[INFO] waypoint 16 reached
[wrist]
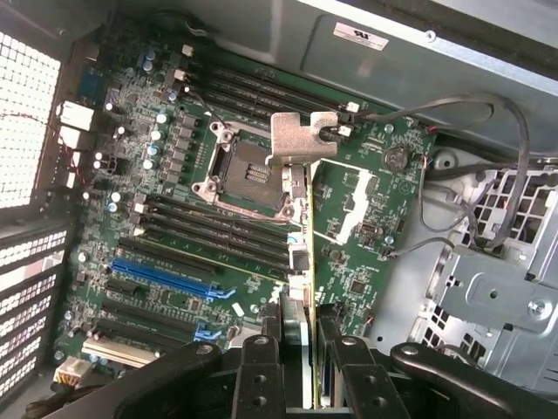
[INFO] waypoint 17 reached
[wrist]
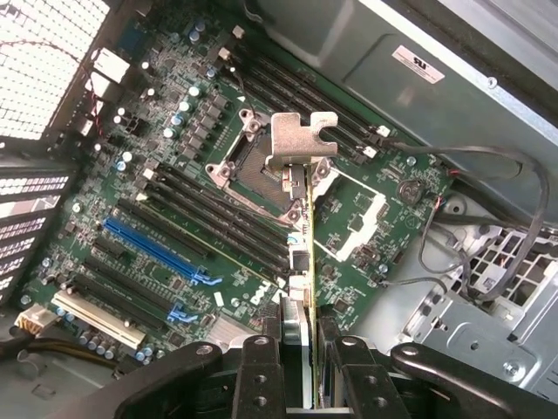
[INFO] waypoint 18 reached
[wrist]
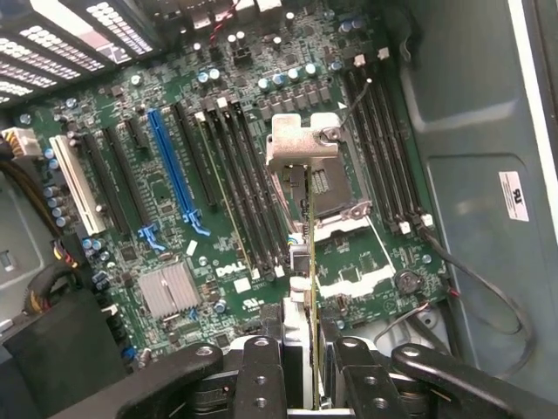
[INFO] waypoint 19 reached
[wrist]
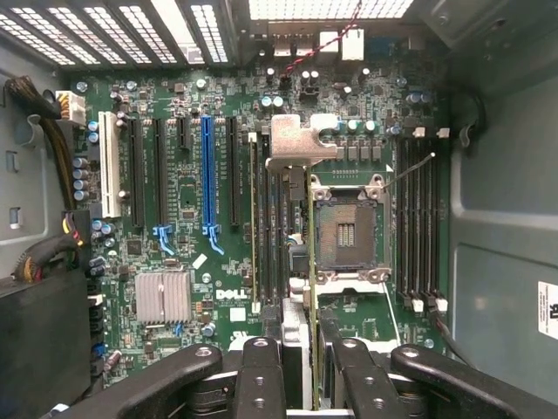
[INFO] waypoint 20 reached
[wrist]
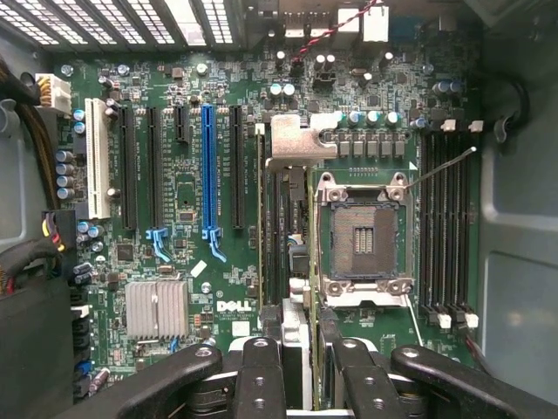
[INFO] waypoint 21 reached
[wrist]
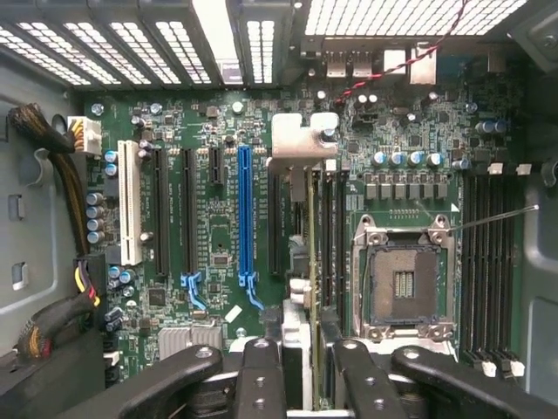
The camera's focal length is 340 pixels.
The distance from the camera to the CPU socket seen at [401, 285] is 10 inches.
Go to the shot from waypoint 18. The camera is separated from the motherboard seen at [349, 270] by 12 inches.
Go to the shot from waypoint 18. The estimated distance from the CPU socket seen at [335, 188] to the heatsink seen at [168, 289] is 7 inches.
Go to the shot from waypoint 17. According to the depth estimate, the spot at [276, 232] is 12 inches from the camera.
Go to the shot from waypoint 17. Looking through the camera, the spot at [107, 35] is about 10 inches away.
